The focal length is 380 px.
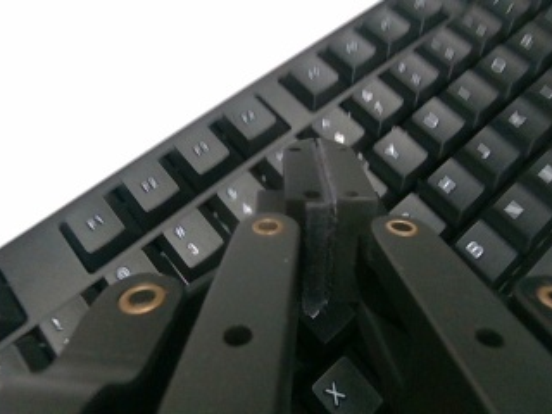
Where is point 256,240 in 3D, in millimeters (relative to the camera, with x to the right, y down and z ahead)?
(-4, 7, 74)

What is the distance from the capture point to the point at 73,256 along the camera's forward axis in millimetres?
109

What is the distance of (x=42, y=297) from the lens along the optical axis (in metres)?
0.10

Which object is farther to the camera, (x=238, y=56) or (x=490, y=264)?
(x=238, y=56)

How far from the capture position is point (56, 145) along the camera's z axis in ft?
0.47

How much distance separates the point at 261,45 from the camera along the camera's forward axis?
16.6 centimetres

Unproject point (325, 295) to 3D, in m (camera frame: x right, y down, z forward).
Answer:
(0.012, 0.021, 0.090)

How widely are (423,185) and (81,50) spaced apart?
0.500ft

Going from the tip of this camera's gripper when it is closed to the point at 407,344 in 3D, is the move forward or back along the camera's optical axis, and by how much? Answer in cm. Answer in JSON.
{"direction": "back", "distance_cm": 3.6}

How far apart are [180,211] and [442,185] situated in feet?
0.26

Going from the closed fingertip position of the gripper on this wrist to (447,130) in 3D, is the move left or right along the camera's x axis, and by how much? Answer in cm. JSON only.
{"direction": "right", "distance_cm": 4.8}

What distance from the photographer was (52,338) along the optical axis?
0.10 m

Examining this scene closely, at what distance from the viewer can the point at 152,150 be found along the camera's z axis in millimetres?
120

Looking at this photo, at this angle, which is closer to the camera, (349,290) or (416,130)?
(349,290)

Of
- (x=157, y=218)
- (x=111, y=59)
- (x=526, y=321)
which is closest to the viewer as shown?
(x=526, y=321)

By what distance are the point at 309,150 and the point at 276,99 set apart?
0.115 feet

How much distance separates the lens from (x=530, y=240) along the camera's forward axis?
10.7cm

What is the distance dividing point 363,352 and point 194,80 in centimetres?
12.3

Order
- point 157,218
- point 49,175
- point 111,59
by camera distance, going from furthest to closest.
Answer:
point 111,59
point 49,175
point 157,218

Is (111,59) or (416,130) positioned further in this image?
(111,59)

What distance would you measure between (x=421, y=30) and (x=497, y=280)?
9.7 cm

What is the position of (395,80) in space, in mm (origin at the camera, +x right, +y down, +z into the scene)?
(42, -45, 130)

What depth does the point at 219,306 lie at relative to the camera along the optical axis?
0.193 ft

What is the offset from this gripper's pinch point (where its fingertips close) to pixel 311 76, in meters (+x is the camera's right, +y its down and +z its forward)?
(0.004, -0.041, 0.022)

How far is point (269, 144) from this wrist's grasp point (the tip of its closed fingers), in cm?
2.5

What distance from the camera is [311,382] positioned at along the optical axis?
0.308ft
